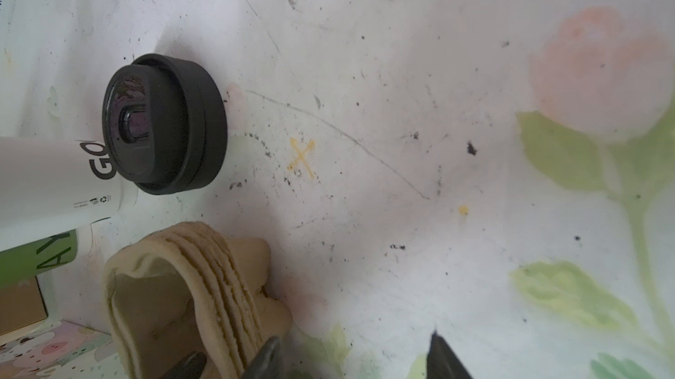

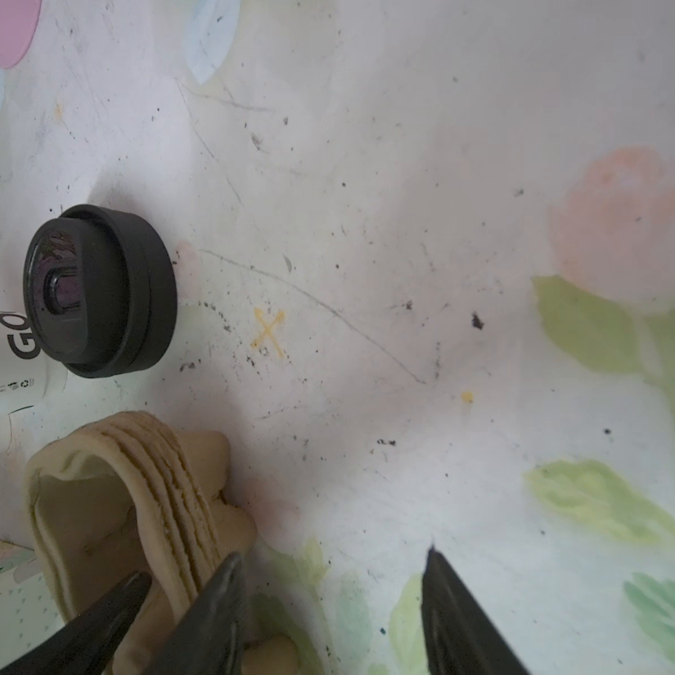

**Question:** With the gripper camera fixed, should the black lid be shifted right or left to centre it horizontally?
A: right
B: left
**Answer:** A

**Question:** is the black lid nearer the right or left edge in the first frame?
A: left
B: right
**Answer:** A

